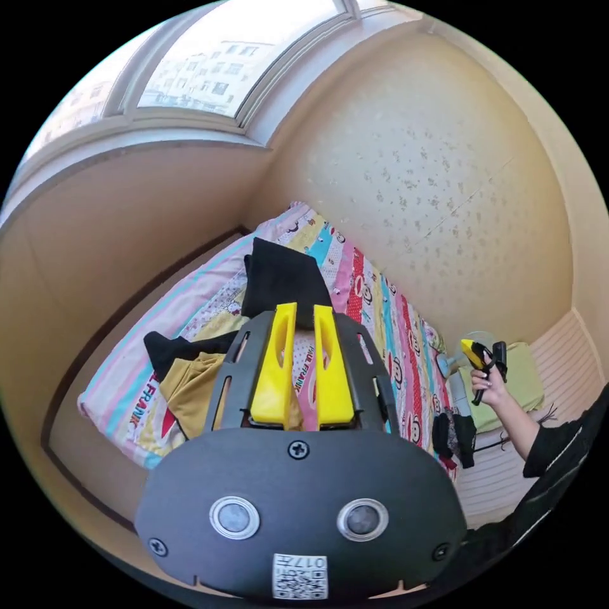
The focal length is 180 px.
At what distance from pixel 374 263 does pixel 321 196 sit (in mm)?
678

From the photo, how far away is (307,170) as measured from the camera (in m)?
1.053

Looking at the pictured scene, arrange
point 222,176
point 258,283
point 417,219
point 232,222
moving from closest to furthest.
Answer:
point 258,283
point 222,176
point 417,219
point 232,222

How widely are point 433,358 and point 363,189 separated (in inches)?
57.31

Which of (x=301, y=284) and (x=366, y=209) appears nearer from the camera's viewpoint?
(x=301, y=284)

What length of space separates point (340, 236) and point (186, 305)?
119.4cm

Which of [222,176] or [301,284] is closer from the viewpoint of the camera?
[301,284]

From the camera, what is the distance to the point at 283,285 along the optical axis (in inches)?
22.86

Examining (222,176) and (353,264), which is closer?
(222,176)

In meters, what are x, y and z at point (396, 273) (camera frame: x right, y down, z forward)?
(0.755, -0.316, 1.383)

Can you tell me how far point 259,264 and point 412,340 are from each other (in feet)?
3.801

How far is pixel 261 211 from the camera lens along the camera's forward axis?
135.0 cm

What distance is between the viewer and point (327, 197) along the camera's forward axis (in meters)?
1.159

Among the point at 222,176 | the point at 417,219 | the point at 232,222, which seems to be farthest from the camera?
the point at 232,222

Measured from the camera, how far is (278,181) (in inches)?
45.51

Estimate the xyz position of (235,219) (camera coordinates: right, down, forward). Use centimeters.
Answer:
(-60.0, -77.3, 132.3)

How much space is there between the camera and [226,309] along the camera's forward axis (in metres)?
0.477

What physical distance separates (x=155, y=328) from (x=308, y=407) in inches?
18.01

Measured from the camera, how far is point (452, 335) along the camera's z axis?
61.71 inches

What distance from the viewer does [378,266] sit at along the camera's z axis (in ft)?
4.573

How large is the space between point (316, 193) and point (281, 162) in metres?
0.360

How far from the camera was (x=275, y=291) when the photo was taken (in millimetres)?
554

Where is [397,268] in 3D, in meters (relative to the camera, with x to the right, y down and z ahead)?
(0.752, -0.353, 1.351)
